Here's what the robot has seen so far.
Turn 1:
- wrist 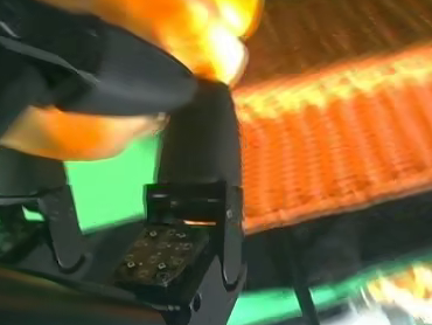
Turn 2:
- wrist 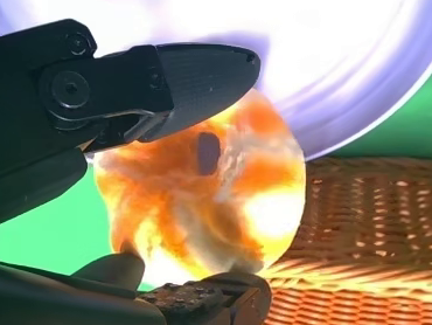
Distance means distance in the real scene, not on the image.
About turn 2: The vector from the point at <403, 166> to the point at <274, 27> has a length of 120 mm.
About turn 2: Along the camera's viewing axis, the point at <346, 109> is 206 mm out.
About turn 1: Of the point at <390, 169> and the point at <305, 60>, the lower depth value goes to the point at <305, 60>.
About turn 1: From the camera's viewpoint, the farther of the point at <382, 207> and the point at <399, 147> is the point at <382, 207>.
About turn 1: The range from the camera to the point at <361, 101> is 398 mm.
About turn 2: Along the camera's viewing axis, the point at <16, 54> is 76 mm out.
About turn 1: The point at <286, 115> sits 384 mm from the camera.
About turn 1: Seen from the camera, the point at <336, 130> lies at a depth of 391 mm.
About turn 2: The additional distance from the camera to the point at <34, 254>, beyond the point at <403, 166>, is 165 mm.
